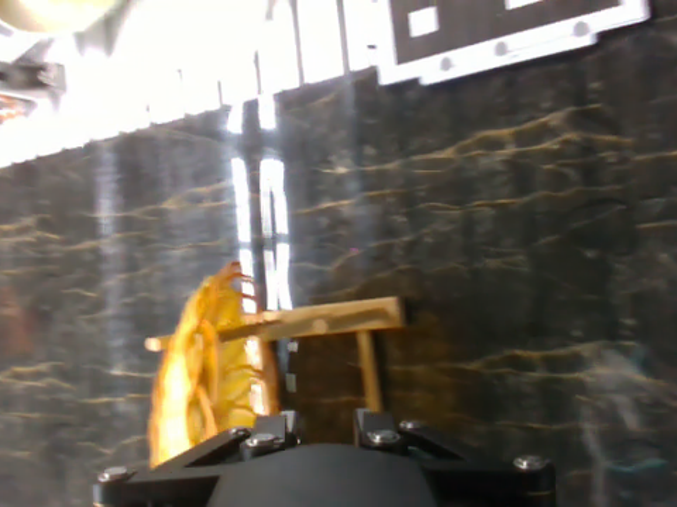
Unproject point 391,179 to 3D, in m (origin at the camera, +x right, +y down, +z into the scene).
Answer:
(0.038, -0.053, 0.457)

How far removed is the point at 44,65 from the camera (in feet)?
2.00

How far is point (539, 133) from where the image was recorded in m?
0.41

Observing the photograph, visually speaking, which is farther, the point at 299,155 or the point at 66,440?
the point at 66,440

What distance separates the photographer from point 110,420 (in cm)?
59.5

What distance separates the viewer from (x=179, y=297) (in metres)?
0.55

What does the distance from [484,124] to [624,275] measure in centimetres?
13.0

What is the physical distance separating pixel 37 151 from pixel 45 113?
0.04m

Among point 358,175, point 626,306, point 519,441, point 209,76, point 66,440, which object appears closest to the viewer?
point 626,306

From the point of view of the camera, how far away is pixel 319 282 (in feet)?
1.60

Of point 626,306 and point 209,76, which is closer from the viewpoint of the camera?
point 626,306

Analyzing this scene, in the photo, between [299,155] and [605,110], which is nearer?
[605,110]

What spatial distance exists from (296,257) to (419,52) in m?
0.18

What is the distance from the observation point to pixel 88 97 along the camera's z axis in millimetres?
599

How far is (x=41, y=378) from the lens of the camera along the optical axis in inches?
25.11

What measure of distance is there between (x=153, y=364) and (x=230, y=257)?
12.9cm

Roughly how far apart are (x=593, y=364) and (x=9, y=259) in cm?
56.2

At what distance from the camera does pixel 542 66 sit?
0.41 metres

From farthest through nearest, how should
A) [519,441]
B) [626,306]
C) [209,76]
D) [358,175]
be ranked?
1. [209,76]
2. [358,175]
3. [519,441]
4. [626,306]

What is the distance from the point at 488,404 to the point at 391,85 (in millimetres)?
232

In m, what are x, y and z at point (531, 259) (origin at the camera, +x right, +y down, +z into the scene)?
(0.124, 0.004, 0.413)

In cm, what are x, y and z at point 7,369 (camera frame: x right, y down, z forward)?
(-34.2, 12.0, 66.2)

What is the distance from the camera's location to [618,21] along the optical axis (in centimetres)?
38.4
